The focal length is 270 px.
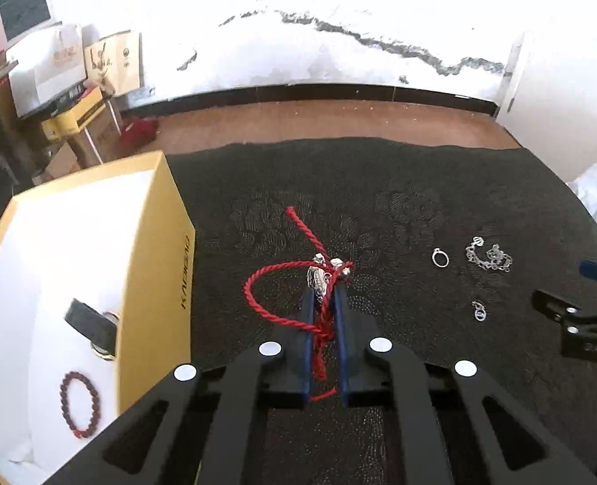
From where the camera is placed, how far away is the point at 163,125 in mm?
1303

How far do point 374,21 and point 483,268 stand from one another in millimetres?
1406

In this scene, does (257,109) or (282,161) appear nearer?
(282,161)

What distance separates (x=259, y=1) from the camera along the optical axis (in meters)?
0.918

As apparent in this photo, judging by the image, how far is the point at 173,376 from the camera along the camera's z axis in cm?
6.7

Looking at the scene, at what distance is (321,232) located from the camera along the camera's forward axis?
0.285m

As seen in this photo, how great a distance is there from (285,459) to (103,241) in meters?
0.301

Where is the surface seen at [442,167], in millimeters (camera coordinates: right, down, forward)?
(213, -110, 352)

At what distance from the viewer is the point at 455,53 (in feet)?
3.664

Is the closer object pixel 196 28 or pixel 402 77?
pixel 196 28

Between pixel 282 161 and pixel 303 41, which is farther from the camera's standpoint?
pixel 303 41

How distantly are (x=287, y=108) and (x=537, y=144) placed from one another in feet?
4.933

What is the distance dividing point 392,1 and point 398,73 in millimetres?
442

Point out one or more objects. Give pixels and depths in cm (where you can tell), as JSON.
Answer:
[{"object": "black cloth", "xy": [408, 187], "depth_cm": 32.4}, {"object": "open yellow box", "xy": [172, 223], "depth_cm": 21.5}, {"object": "black holder", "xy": [89, 324]}, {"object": "dark red bead bracelet", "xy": [79, 404]}]

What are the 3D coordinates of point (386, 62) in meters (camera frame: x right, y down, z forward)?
(0.471, -0.995, 1.210)

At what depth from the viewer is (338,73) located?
126.8 centimetres

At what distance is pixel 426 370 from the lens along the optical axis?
63mm

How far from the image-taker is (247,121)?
126.6 cm
